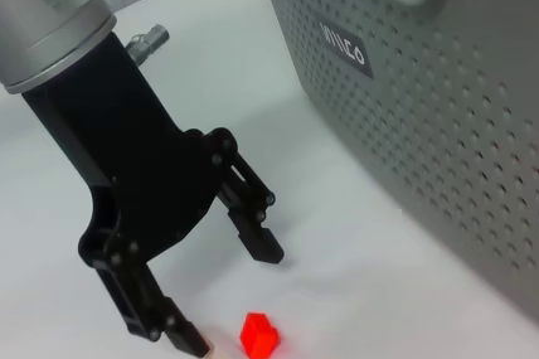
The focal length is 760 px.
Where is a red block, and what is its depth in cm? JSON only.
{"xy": [258, 335], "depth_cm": 36.4}
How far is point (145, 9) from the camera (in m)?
0.784
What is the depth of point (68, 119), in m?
0.306
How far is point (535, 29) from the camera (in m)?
0.219
